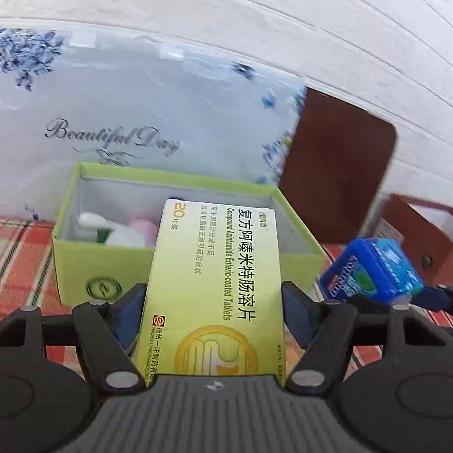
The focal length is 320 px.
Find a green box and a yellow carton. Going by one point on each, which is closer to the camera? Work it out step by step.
Green box: pixel (90, 271), depth ≈ 26.5 cm
Yellow carton: pixel (212, 311), depth ≈ 13.2 cm
Compare the depths: 13.2 < 26.5
Closer: yellow carton
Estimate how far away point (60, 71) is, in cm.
31.2
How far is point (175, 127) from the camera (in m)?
0.38
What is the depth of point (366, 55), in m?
0.41
